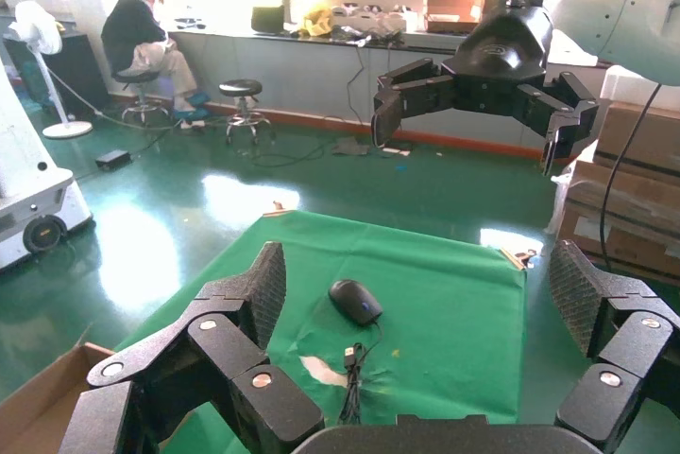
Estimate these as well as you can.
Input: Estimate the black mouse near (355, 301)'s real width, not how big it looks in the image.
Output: 6cm
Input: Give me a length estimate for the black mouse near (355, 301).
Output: 10cm
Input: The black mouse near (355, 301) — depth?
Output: 66cm
